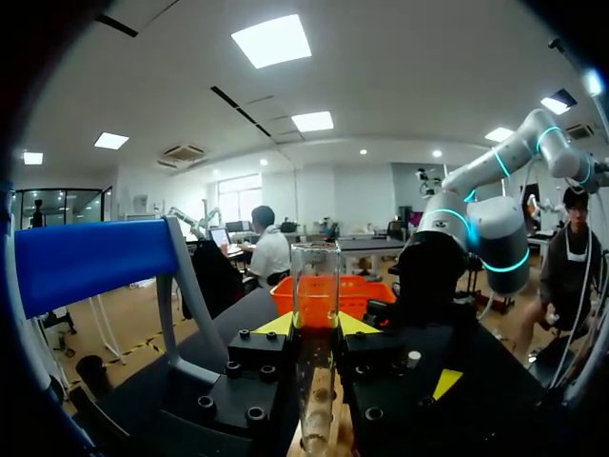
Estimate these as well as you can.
Compared with the point at [325, 368], the point at [204, 171] is farther from the lens by 4.42 metres.
From the point at [298, 206] to the point at [260, 186] it is 1.24 metres.
The point at [225, 250] lies at roughly 1.79 metres from the camera.
With the point at [218, 257] set to zero depth, the point at [298, 206] sits at 4.18 metres.
A straight line from the point at [327, 193] to the point at [225, 250] would be 3.81 metres long.
Relative to the camera, the point at [260, 186] sits at a depth of 5.37 metres.
